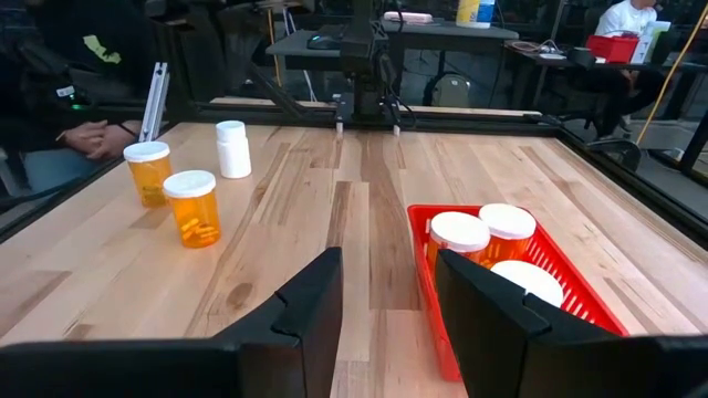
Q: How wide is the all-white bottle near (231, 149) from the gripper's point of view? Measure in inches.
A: 1.5
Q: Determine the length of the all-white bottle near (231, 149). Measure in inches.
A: 3.0
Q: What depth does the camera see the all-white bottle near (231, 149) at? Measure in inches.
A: 18.5
